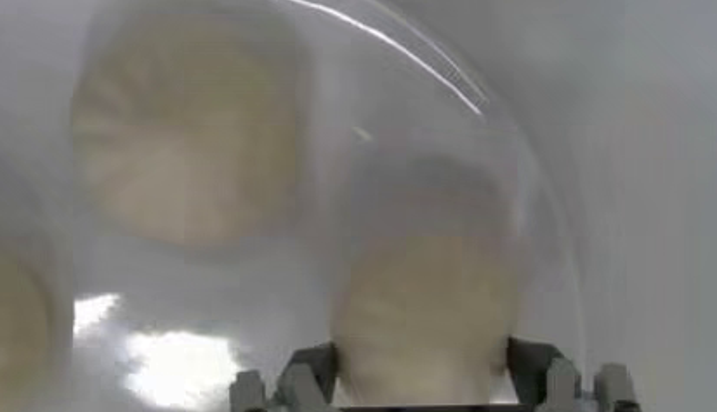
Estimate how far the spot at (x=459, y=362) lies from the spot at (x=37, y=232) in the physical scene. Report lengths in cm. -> about 17.5 centimeters
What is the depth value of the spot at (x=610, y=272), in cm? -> about 26.1 centimeters
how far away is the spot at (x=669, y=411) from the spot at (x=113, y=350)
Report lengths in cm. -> about 25.4 centimeters
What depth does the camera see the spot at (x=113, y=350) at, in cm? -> about 23.7 centimeters
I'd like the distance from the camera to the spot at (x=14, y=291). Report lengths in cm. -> about 24.1 centimeters
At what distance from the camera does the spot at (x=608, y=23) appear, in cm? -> about 26.6 centimeters
